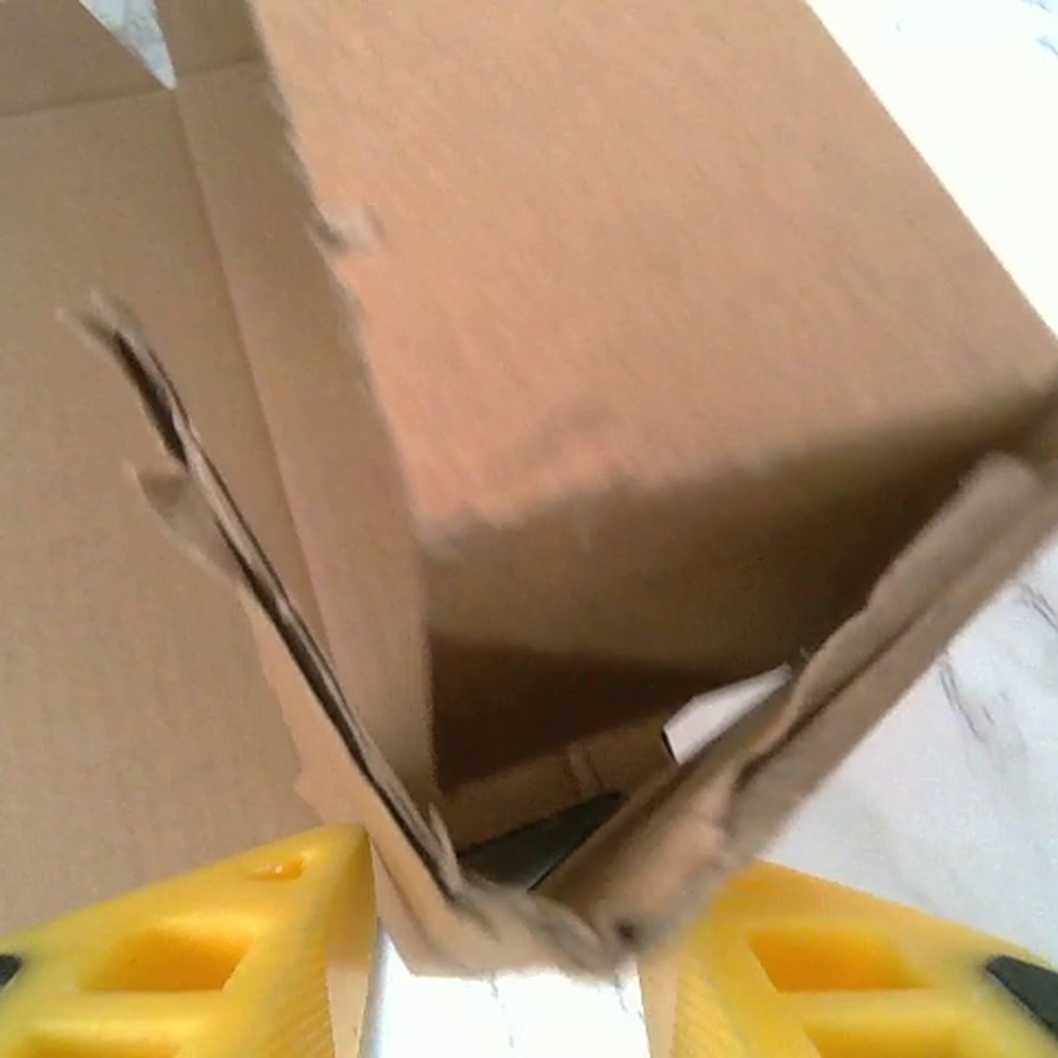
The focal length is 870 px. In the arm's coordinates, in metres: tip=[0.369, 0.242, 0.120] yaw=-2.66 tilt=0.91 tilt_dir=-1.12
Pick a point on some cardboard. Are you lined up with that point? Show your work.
Cardboard: at (611, 384)
Where the gripper would land if it went straight down: (486, 928)
Offset right in the image ≈ 0.004 m
Offset up in the image ≈ 0.024 m
Image right, in the arm's axes = (cos(yaw), sin(yaw)) = (cos(-2.66), sin(-2.66)) = (-0.886, -0.463)
Image up, in the arm's axes = (-sin(yaw), cos(yaw)) = (0.463, -0.886)
Move = offset right × image right + offset up × image up = 0.004 × (-0.886, -0.463) + 0.024 × (0.463, -0.886) = (0.008, -0.023) m
New position = tip + move = (0.369, 0.242) + (0.008, -0.023) = (0.377, 0.219) m
Length of the move = √(0.008² + (-0.023)²) = 0.024 m
Lined up (within 0.02 m)? 0.024 ≥ 0.02, so no
